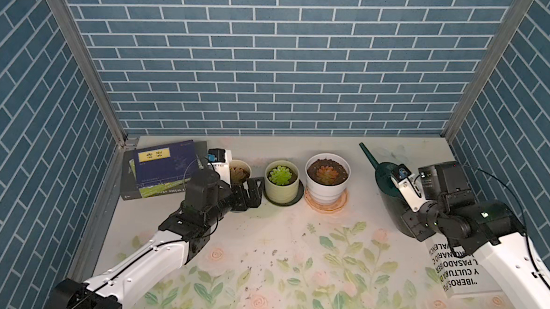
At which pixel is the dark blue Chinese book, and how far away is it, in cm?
(156, 165), 105.0 cm
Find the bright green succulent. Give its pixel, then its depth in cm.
(281, 175), 100.7 cm
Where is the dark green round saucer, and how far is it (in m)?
(300, 194), 1.061 m
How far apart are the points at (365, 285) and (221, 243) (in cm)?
40.5
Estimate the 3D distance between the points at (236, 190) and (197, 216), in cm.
12.3
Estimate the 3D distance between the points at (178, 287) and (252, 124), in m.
0.60
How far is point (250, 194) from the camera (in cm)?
76.5
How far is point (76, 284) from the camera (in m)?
0.45
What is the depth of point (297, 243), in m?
0.97
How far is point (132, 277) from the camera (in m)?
0.50
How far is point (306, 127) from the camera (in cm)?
125.6
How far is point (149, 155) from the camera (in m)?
1.06
